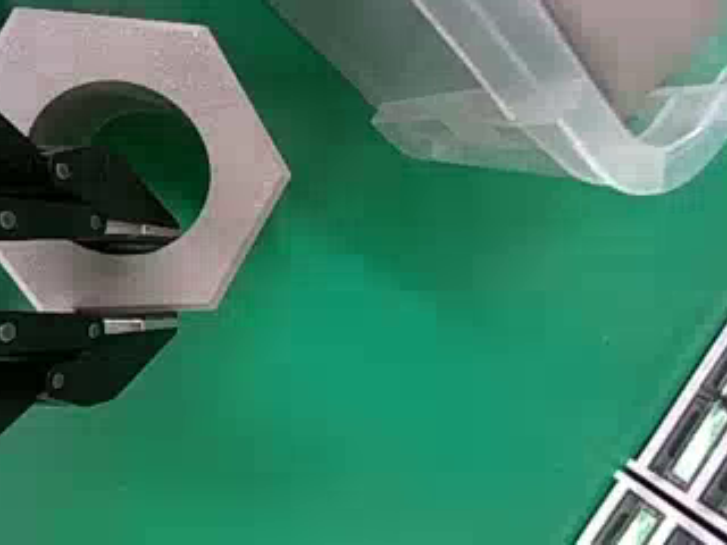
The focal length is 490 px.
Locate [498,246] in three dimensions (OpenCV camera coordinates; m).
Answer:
(0.082, -0.016, 0.297)

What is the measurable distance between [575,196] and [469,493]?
21.5cm

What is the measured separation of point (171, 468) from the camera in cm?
25.0

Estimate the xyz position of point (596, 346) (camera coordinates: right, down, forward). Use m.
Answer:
(0.170, 0.054, 0.353)

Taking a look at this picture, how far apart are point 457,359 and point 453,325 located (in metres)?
0.024

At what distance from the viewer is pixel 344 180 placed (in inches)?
9.85

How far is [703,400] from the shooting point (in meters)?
0.383

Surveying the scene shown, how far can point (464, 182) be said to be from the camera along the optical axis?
10.93 inches

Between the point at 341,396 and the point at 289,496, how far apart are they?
0.215 feet

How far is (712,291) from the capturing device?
0.392m

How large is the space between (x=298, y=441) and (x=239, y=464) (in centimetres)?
3.3

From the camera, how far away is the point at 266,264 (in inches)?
9.64

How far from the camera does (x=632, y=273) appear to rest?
0.351m

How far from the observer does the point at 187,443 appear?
25.0cm

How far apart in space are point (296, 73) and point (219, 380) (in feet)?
0.506

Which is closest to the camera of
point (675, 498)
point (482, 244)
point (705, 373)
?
point (482, 244)

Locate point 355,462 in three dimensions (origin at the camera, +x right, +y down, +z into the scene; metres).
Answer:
(-0.005, 0.114, 0.293)

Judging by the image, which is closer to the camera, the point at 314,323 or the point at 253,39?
the point at 253,39

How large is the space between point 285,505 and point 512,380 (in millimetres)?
165

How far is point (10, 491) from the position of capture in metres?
0.223

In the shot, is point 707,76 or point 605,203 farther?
point 605,203

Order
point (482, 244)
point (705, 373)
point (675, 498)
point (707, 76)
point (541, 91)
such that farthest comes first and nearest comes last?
1. point (705, 373)
2. point (675, 498)
3. point (482, 244)
4. point (707, 76)
5. point (541, 91)
